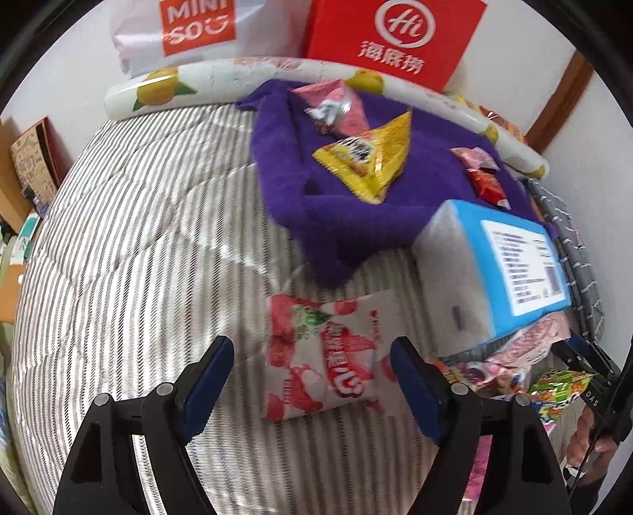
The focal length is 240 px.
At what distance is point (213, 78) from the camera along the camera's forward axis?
18.8cm

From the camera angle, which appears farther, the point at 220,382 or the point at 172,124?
the point at 172,124

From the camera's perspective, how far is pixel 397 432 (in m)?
0.117

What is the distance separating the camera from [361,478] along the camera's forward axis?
10.1cm

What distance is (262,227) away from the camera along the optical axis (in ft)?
0.534

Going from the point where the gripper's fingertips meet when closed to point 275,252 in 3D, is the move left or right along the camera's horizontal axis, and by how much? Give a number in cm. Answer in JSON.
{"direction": "left", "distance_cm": 2.3}

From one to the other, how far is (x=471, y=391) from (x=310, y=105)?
0.254 m

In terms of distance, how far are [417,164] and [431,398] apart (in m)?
0.249

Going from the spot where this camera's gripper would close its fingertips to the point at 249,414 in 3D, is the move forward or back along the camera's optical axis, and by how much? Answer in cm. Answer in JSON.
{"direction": "back", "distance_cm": 2.0}

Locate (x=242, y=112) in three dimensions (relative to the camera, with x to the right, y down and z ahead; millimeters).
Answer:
(-81, -189, 228)

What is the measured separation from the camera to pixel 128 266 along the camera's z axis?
5.14 inches

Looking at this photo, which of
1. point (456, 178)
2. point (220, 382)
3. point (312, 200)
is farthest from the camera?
point (456, 178)

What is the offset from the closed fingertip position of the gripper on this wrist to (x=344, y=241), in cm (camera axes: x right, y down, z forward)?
(1.9, -5.4, 0.8)

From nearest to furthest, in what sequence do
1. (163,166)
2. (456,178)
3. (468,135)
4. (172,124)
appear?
(163,166) < (172,124) < (456,178) < (468,135)

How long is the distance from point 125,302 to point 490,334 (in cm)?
21.3

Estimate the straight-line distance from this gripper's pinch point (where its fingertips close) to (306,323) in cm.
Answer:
1.3

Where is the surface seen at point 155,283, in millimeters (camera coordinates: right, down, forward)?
(-99, 5, 130)

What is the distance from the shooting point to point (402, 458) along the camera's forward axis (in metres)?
0.109

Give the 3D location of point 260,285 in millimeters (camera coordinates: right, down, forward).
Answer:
(-31, 6, 144)

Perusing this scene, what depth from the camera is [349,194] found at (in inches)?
7.28

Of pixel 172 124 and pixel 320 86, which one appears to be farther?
pixel 172 124

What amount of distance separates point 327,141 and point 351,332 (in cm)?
18.2

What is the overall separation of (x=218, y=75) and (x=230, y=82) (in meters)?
0.018

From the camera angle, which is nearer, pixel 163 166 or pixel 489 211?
pixel 489 211

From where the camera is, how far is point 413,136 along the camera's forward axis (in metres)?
0.265

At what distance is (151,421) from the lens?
5.1cm

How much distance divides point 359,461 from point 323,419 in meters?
0.036
